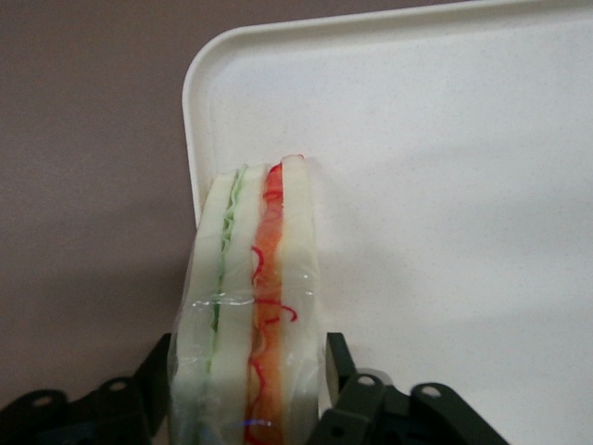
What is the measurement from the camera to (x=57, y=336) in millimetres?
201

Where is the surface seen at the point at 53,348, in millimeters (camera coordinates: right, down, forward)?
(-139, 68, 202)

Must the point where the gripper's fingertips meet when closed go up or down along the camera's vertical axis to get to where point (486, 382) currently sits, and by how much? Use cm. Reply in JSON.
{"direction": "down", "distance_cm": 3.2}

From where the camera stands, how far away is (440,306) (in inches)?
7.50

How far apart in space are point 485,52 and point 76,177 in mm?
221

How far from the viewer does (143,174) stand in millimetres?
191

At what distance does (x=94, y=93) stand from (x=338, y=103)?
128 millimetres

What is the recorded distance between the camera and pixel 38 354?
203 mm

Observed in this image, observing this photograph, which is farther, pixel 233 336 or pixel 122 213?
pixel 122 213

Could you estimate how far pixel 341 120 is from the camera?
183 millimetres

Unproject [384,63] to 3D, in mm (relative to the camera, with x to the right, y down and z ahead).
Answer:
(43, -82, 180)

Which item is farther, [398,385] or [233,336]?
[398,385]

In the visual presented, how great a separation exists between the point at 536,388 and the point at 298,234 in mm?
160

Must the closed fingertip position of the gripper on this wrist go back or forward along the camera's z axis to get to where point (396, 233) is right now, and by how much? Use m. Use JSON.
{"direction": "forward", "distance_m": 0.024}

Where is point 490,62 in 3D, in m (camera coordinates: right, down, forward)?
(0.096, -0.082, 0.178)

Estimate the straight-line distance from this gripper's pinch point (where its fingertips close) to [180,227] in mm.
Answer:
79

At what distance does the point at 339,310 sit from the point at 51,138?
179 millimetres

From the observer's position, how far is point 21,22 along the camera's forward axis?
186mm

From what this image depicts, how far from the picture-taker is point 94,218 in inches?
7.64

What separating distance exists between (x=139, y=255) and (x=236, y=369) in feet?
0.35

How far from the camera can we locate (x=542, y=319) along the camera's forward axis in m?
0.19

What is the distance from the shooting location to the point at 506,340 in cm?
19.1

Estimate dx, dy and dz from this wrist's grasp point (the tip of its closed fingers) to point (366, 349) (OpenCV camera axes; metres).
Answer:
(0.049, 0.013, 0.030)

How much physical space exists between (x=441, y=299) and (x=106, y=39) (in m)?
0.22
